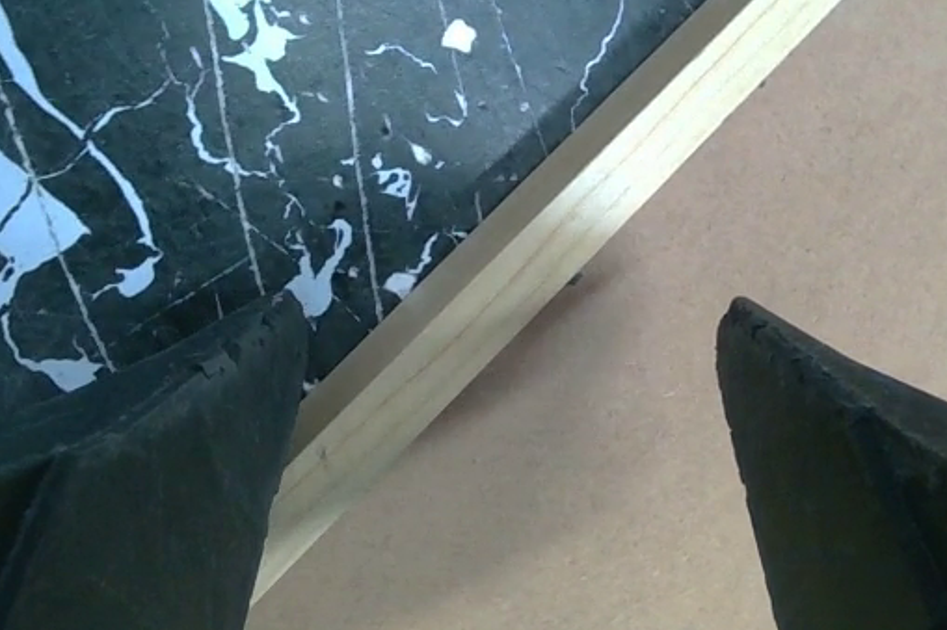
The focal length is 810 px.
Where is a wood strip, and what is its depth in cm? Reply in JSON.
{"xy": [369, 409], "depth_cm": 14.7}
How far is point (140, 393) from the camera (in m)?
0.10
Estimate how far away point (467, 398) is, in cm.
16.2
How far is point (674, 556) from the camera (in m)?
0.20
